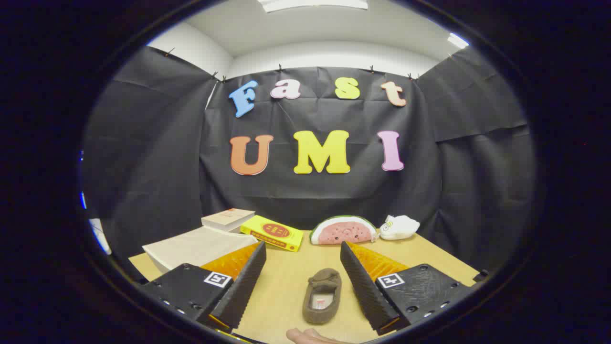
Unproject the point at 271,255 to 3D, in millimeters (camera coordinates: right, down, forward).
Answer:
(-151, 364, 508)

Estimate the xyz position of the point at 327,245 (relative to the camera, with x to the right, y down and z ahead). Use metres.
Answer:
(0.080, 0.368, 0.627)

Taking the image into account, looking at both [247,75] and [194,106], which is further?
[247,75]

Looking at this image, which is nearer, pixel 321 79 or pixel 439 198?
pixel 439 198

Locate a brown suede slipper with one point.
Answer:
(323, 295)

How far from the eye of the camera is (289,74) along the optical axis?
108.1 centimetres

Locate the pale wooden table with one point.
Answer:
(429, 255)

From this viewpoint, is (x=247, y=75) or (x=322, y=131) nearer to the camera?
(x=322, y=131)

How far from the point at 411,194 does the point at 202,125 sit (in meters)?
1.831

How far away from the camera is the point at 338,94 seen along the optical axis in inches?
40.27

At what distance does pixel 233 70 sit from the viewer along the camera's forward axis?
4.000ft

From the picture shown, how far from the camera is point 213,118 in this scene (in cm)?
108.0

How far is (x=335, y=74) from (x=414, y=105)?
2.394 ft

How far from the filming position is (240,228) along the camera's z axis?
0.596 m

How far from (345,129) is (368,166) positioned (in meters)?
0.333

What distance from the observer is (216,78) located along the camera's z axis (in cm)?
115.0

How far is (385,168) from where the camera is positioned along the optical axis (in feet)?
3.082

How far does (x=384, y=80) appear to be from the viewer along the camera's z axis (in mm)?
994

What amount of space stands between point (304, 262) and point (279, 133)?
3.027 feet
